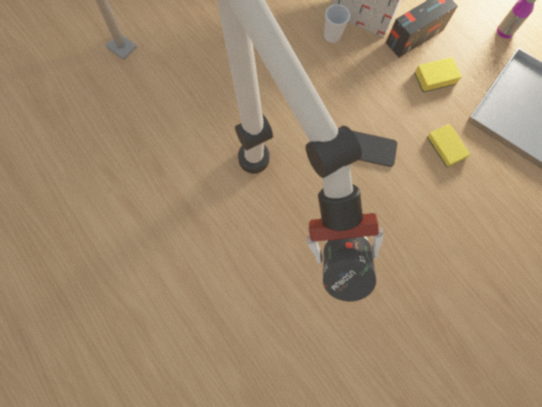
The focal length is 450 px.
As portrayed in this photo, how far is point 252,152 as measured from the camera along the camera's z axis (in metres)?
1.06

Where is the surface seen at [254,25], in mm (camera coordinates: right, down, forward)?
(-24, -260, 662)

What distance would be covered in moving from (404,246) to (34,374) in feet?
2.92

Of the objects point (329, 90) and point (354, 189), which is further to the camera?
point (329, 90)

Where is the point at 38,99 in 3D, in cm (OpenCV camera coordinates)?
(-61.0, -27.2, 119.1)

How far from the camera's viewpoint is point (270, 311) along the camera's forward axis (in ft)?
3.44

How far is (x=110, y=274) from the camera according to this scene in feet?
3.48

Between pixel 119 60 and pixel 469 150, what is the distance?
3.171 ft

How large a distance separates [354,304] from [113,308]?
0.55 m

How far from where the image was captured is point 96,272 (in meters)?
1.06

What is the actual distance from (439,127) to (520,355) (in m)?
0.59

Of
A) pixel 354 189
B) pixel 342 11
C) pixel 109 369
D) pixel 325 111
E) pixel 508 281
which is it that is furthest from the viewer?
pixel 342 11

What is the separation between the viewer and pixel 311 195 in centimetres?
113.8

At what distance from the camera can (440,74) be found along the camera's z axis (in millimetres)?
1219

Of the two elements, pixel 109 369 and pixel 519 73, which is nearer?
pixel 109 369

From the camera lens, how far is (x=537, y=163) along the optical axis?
117.6 cm

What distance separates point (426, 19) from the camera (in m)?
1.19
